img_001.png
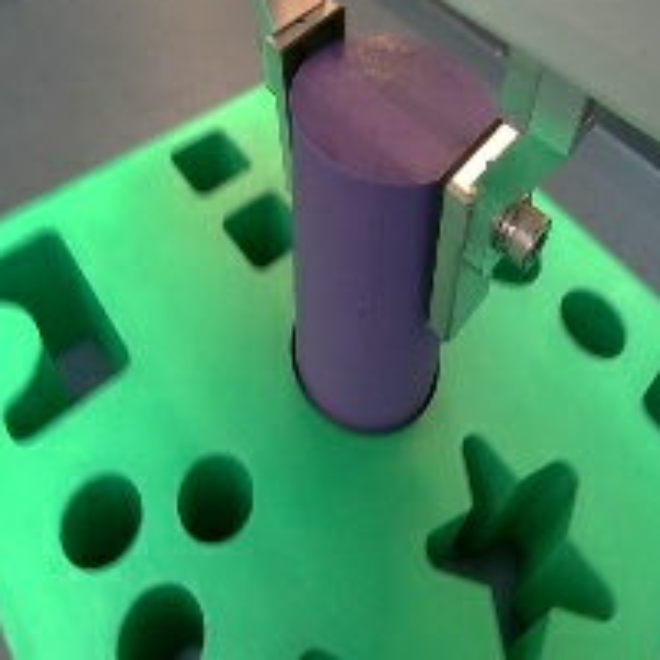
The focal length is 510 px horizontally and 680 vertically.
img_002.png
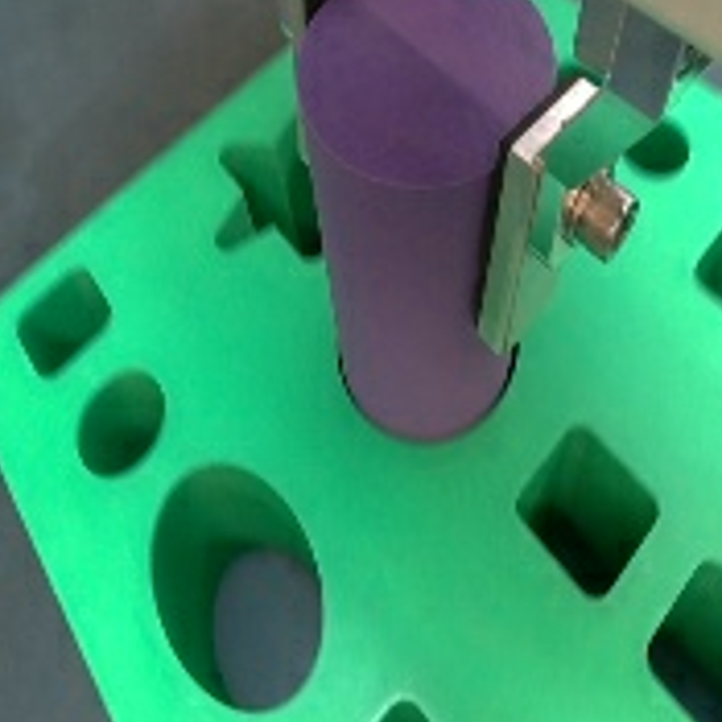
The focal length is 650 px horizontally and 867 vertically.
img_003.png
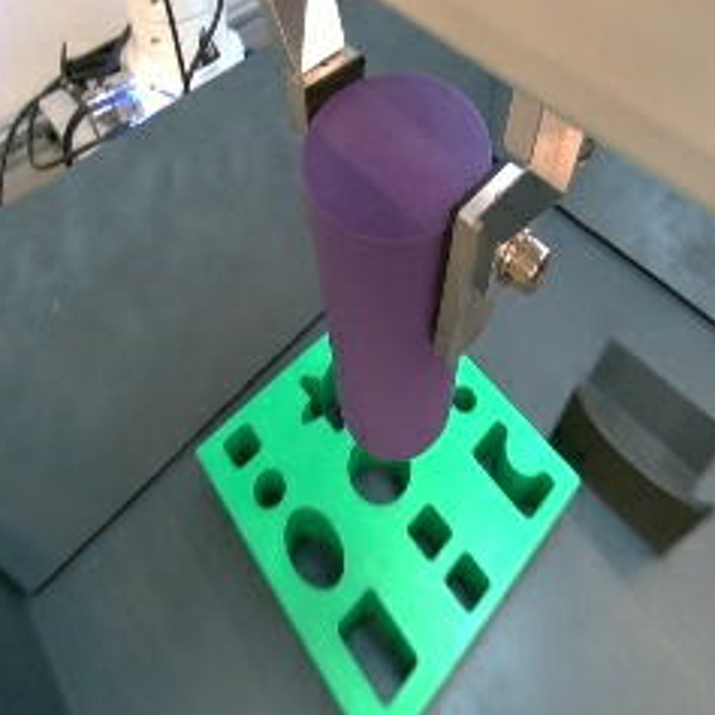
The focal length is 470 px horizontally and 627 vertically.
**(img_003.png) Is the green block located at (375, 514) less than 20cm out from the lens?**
No

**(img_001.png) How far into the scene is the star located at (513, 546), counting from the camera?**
I'd say 19.9cm.

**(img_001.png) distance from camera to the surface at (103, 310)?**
Depth: 18.3cm.

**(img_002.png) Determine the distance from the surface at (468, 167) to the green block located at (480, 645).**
About 8.4cm.

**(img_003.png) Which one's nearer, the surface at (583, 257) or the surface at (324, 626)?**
The surface at (324, 626), it seems.

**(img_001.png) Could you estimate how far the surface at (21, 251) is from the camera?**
Approximately 19.3cm.

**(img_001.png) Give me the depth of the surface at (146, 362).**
17.0cm, roughly.

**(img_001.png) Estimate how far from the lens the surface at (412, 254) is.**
11.9cm or so.

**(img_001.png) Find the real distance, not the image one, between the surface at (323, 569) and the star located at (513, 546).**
Somewhere around 9.5cm.

